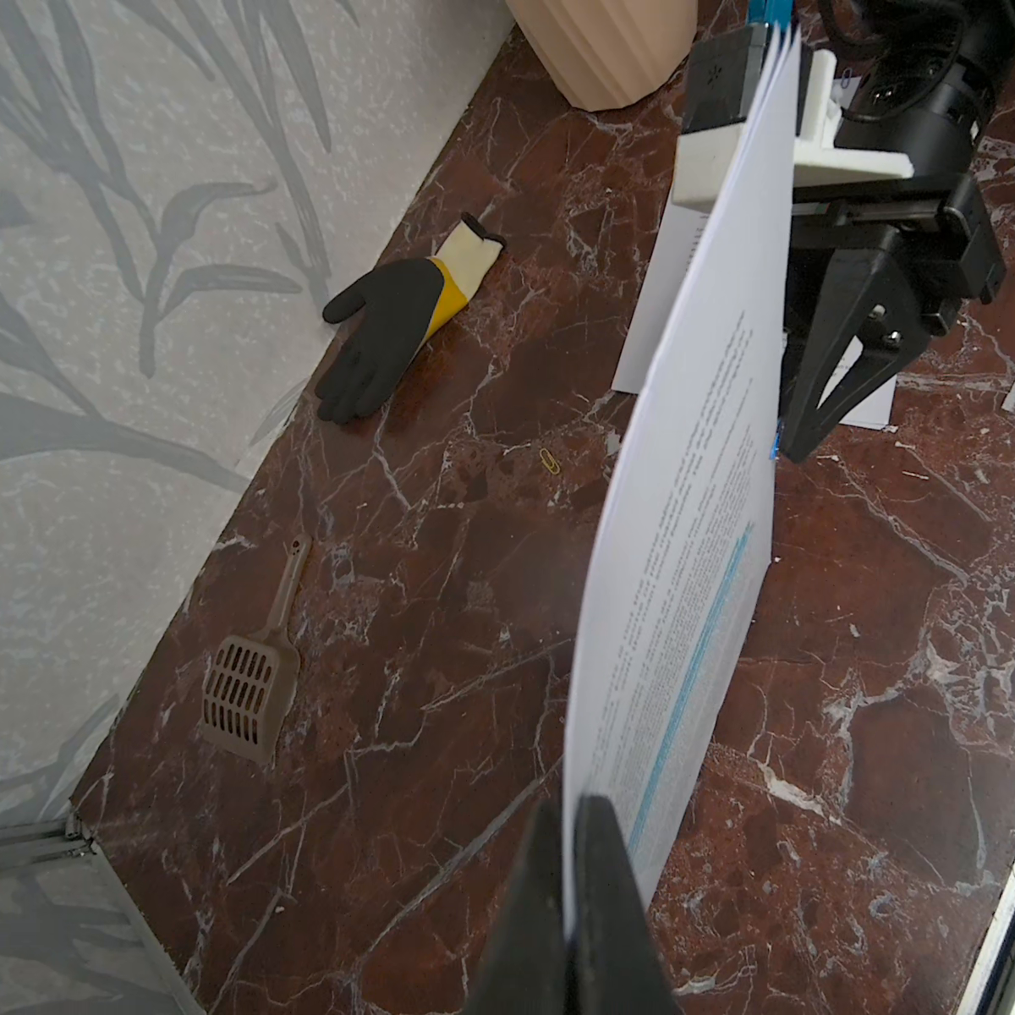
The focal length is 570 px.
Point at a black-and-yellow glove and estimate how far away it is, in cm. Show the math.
Pixel: (411, 293)
Endpoints: (318, 398), (469, 215)
Size in pixels = sqrt((469 - 318)**2 + (398 - 215)**2) = 237 px
Physical size ~ 23.8 cm
Distance = focal length * physical size / size in pixels = 570 * 23.8 / 237 = 57.2 cm
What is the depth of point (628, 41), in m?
0.512
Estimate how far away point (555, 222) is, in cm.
57.2
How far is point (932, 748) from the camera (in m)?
0.343
